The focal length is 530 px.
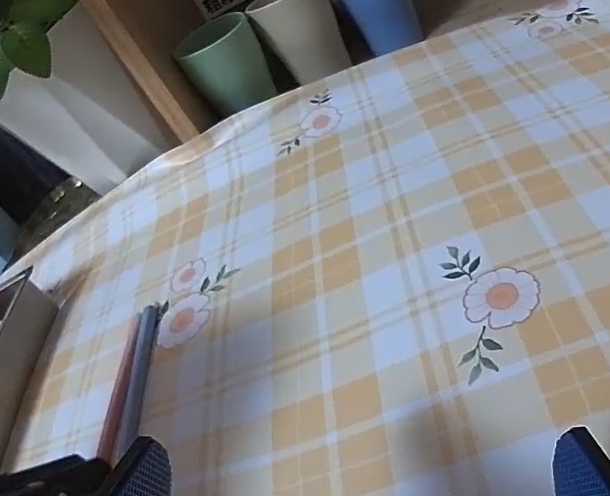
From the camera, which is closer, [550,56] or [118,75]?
[550,56]

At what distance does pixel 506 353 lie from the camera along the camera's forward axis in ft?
0.57

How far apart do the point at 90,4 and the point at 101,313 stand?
9.08 inches

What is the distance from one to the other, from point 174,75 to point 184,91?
0.053ft

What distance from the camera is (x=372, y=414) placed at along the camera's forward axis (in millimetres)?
186

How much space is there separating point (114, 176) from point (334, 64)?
22.9cm

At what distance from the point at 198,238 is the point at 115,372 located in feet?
0.34

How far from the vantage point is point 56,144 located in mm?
443

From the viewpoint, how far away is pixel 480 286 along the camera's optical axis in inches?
7.99

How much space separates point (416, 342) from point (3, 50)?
0.33 m

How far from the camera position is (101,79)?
41.8 centimetres

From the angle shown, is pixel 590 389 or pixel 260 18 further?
pixel 260 18

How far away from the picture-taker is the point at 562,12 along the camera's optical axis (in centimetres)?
34.6

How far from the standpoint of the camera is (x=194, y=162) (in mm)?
410

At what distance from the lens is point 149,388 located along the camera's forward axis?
0.863 feet

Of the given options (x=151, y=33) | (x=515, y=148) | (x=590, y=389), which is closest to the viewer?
(x=590, y=389)

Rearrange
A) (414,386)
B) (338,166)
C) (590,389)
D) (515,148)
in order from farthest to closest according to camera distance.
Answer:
1. (338,166)
2. (515,148)
3. (414,386)
4. (590,389)

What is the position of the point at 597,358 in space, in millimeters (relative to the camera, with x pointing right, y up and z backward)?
(98, -36, -155)

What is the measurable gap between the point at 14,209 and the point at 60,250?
0.992ft

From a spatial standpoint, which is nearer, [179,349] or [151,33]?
[179,349]

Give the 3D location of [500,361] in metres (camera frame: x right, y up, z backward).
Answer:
(0.068, -0.039, -0.174)

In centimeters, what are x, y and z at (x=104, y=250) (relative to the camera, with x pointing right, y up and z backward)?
(-16.6, 0.0, -41.6)

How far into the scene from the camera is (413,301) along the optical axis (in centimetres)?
21.5
